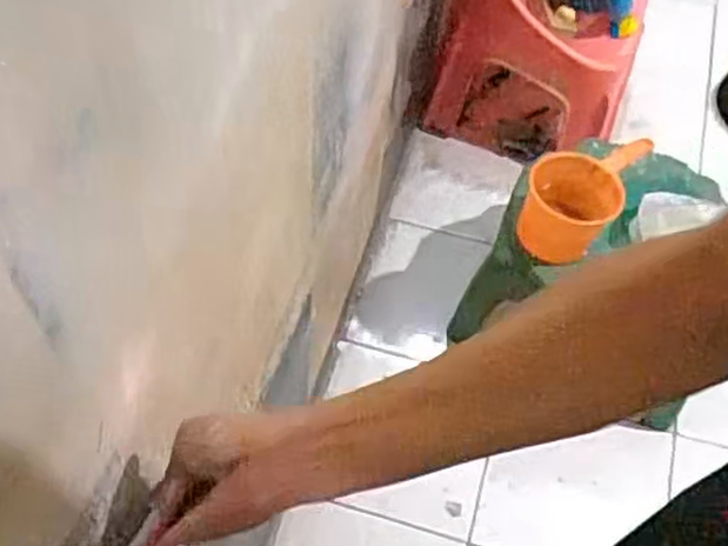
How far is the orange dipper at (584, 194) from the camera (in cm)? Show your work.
Edge pixels: (525, 250), (651, 140)
True span ≈ 27.2 cm
Span in pixels = √((651 − 525)² + (250 − 140)²) = 167 px
Focal length ≈ 810 px
Distance = focal length × true span / span in pixels = 810 × 27.2 / 167 = 131.9 cm
